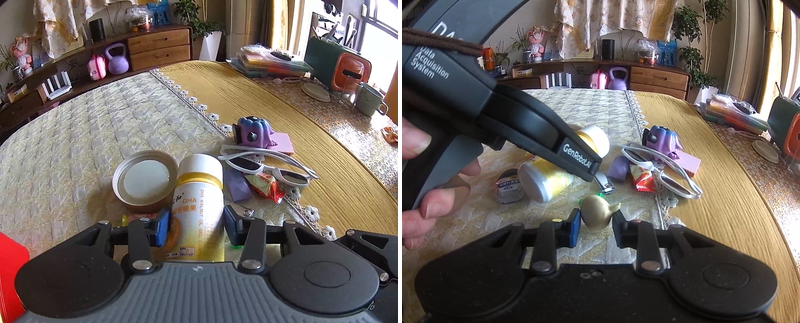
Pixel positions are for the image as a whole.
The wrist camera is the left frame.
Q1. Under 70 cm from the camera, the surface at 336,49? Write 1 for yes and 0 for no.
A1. 1

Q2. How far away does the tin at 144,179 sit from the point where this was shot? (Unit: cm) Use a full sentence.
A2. The depth of the tin at 144,179 is 19.6 cm.

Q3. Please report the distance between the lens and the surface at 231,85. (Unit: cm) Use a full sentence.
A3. The surface at 231,85 sits 38.4 cm from the camera.

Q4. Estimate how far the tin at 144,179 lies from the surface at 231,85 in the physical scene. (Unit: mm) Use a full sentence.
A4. The vector from the surface at 231,85 to the tin at 144,179 has a length of 300 mm.

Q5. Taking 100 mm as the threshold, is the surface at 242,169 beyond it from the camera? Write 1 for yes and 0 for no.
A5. 1

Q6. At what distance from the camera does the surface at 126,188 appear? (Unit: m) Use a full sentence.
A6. The distance from the camera to the surface at 126,188 is 0.188 m.

